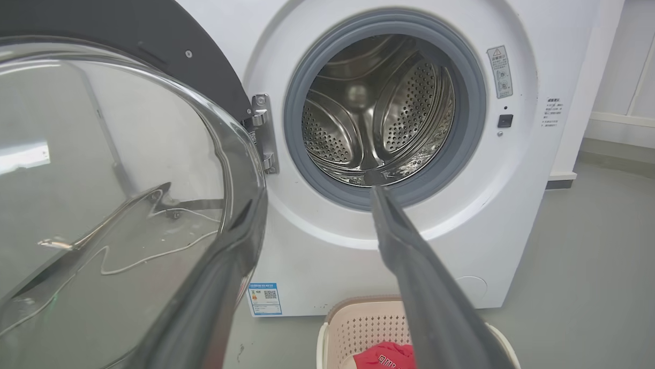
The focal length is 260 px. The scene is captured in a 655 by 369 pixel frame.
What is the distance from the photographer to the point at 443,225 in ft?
1.758

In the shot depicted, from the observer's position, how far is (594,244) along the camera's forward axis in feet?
2.759

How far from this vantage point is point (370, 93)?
792 mm

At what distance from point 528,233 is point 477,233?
108 millimetres

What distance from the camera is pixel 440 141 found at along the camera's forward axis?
0.507 metres

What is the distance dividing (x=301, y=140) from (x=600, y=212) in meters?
1.241

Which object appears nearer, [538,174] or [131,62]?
[131,62]

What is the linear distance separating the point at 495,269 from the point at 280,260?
473mm

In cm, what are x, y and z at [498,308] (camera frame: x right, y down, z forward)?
(43.8, 31.9, 67.1)

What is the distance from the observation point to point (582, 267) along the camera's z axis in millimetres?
763

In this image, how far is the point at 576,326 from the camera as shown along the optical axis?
61.1cm

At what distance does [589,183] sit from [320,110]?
1.310 m

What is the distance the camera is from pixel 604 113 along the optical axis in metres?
1.434

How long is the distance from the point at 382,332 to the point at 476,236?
28.7cm

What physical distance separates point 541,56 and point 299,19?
1.214 feet

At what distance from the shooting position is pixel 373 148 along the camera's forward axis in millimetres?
847

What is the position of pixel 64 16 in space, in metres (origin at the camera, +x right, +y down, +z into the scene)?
(-0.205, -0.131, 0.186)

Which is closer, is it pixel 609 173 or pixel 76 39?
pixel 76 39

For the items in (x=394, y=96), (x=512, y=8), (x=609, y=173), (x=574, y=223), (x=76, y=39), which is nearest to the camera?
(x=76, y=39)

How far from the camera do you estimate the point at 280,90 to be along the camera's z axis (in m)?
0.430

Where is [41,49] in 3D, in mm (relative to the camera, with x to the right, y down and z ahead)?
(-215, -101, 179)

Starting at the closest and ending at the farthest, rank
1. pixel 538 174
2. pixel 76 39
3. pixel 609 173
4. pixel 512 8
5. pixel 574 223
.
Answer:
pixel 76 39 < pixel 512 8 < pixel 538 174 < pixel 574 223 < pixel 609 173

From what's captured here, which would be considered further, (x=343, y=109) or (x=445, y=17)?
(x=343, y=109)
